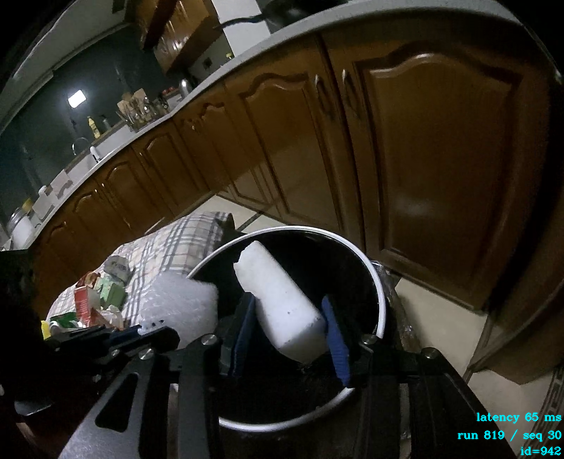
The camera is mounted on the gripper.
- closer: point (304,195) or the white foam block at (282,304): the white foam block at (282,304)
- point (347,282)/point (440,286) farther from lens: point (440,286)
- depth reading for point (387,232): 0.552 m
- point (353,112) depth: 0.383 m
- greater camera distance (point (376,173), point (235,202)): point (235,202)
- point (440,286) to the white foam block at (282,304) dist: 0.597 m
